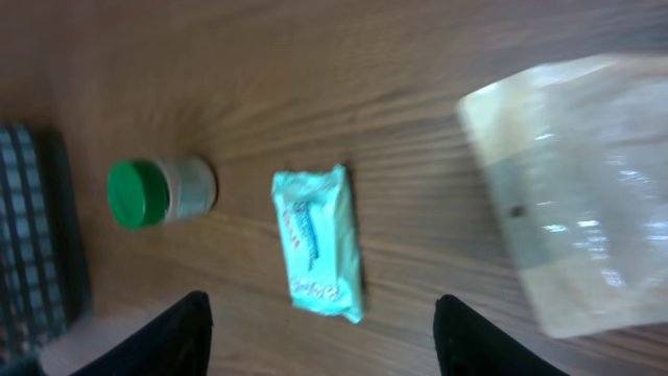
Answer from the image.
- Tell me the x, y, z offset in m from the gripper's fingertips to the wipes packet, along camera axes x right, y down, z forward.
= (-0.016, -0.028, 0.183)
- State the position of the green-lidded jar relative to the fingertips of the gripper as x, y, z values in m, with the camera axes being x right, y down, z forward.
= (-0.157, -0.030, 0.218)
